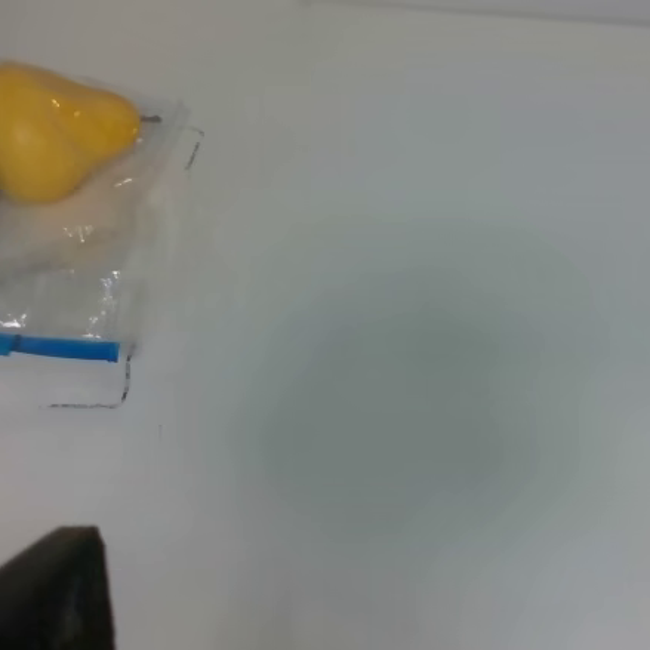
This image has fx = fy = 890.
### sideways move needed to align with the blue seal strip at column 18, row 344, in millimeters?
left by 185

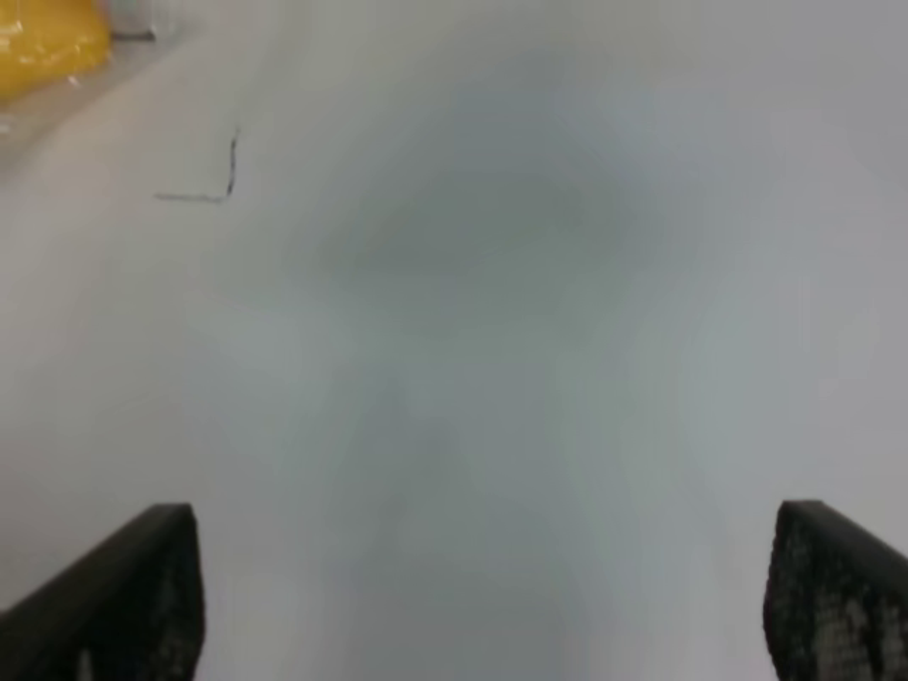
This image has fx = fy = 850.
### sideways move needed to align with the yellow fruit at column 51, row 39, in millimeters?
left by 190

